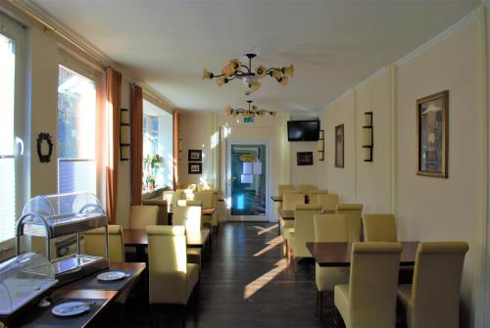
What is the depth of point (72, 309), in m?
1.910
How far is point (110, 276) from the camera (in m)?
2.439
